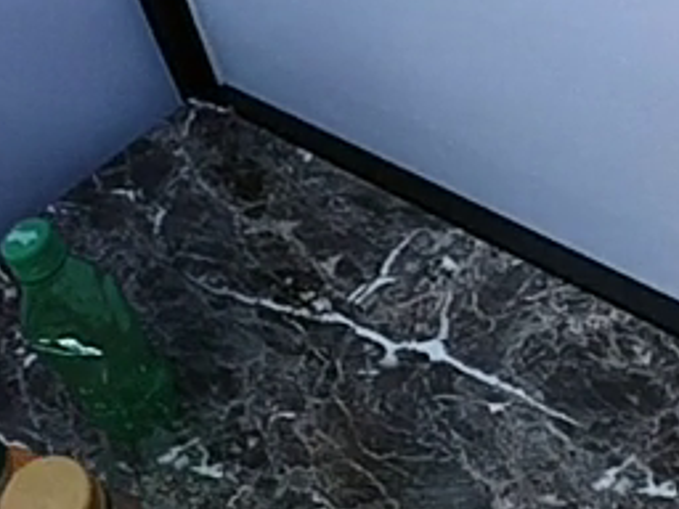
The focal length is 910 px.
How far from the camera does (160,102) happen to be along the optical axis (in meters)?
0.829

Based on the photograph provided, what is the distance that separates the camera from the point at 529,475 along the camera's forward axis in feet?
1.538

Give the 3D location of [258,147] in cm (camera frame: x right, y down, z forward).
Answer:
(-6.4, -8.5, 71.6)

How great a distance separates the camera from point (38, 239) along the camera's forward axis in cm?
44.5

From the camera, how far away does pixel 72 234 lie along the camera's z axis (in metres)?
0.695

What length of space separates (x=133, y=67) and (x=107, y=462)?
15.43 inches

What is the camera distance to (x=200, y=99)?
0.823 metres

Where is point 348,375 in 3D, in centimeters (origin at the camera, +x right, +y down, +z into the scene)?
(0.6, 7.2, 54.3)

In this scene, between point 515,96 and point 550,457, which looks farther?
point 515,96

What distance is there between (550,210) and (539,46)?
128 millimetres

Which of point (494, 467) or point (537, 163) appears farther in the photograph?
point (537, 163)

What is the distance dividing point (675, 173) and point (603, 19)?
3.74 inches

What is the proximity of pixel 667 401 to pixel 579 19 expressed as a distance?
0.695ft

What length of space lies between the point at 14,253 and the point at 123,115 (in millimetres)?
384

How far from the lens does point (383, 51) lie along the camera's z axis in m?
0.602

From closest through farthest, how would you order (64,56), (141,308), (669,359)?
1. (669,359)
2. (141,308)
3. (64,56)

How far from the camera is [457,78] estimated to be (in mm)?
557

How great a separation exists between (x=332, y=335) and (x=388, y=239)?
0.084 m

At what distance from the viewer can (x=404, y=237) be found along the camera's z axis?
609 millimetres

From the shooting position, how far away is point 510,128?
55.0 centimetres

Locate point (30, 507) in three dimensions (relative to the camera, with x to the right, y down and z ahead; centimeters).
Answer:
(-11.3, 9.6, 31.7)

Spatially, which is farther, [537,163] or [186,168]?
[186,168]

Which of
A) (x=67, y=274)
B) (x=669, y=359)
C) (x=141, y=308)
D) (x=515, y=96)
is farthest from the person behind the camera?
(x=141, y=308)
